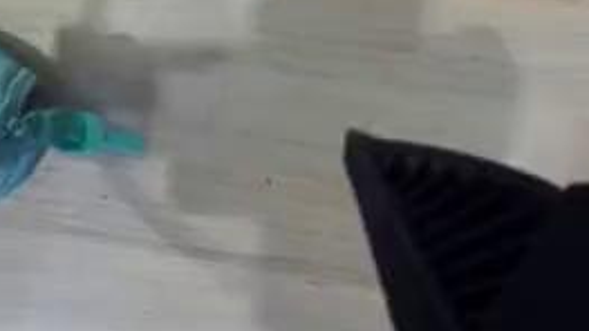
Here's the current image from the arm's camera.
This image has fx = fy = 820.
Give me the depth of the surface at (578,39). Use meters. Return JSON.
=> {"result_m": 0.362}
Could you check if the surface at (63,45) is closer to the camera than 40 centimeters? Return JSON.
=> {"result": true}
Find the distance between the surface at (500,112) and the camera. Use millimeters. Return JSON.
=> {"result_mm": 367}
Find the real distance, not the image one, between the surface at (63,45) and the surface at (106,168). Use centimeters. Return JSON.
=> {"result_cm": 5.8}
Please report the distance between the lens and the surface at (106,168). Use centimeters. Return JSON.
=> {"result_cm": 35.9}
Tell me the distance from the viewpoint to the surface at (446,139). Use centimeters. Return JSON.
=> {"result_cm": 36.8}
